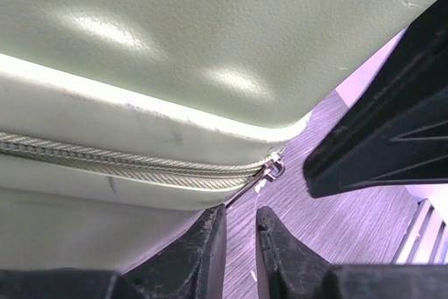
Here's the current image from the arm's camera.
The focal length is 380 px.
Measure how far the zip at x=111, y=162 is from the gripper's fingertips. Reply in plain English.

Roughly 0.066 m.

